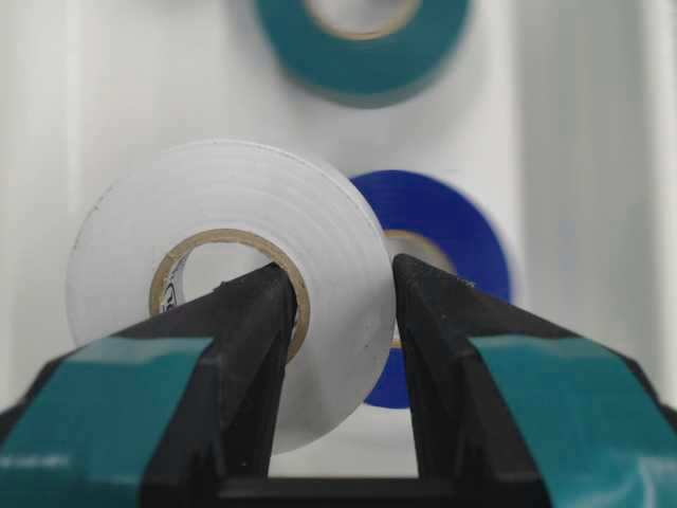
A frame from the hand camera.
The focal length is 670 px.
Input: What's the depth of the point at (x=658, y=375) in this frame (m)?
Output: approx. 0.178m
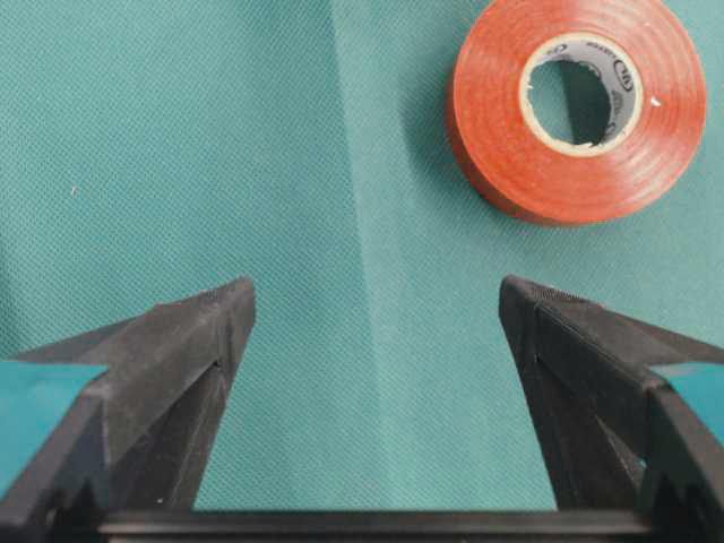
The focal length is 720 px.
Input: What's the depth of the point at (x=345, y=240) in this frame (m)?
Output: approx. 0.223m
